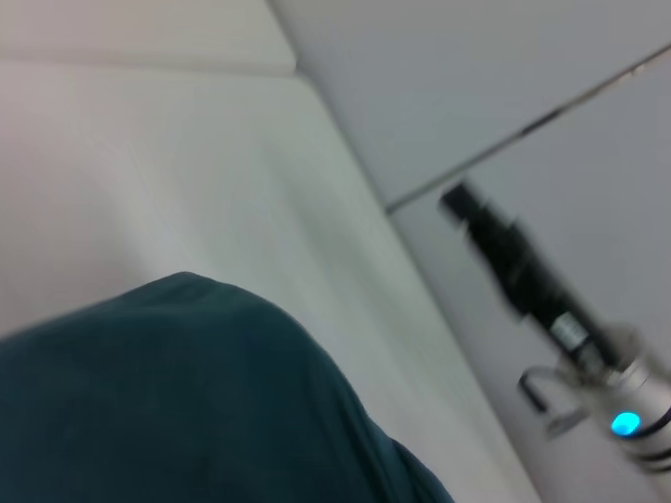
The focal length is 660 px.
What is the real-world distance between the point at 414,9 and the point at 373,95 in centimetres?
9.1

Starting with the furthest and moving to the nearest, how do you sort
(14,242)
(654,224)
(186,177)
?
(654,224)
(186,177)
(14,242)

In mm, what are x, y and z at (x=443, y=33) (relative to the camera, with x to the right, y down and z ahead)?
(102, -205, 627)

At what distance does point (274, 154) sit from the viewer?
1.908ft

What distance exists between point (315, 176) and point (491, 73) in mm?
186

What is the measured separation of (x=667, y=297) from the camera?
22.56 inches

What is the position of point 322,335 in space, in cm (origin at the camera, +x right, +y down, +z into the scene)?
(-1.0, 6.6, 51.5)

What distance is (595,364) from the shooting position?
1.394 ft

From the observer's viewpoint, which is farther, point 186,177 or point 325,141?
point 325,141

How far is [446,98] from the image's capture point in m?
0.638

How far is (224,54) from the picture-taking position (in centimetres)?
59.4

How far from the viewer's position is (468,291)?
2.191ft

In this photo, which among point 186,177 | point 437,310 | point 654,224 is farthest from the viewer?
point 437,310

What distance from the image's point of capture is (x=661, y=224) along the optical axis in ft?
1.847

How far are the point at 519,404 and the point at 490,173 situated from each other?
23.3 centimetres

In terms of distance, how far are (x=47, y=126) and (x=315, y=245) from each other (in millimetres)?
238

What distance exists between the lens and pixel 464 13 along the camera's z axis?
61.3cm

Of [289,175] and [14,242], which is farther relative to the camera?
[289,175]

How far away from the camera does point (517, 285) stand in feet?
1.427

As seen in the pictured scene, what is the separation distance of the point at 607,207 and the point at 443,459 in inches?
10.21

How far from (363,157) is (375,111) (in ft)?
0.163

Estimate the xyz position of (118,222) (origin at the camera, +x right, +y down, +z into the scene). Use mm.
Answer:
(-134, -18, 408)

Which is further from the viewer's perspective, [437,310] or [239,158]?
[437,310]
